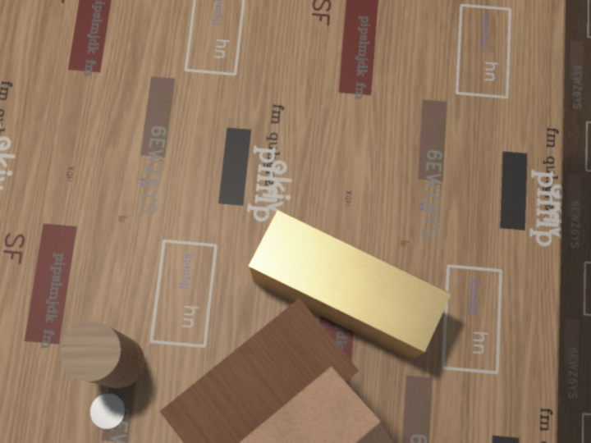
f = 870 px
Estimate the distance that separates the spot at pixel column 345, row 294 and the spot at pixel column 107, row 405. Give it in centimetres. 18.8
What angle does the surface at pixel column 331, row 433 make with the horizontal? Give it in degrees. 32
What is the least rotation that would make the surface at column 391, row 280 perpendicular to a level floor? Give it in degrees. 90
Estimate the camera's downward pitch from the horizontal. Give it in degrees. 77
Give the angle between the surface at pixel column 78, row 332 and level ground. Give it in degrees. 0
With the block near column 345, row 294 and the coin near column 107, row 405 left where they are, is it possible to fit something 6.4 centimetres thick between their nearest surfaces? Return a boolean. true
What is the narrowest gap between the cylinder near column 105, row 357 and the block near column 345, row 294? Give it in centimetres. 9.2
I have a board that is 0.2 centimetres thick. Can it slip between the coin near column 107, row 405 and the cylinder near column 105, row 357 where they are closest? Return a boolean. true
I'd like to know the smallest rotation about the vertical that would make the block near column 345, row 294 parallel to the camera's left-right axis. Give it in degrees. 26
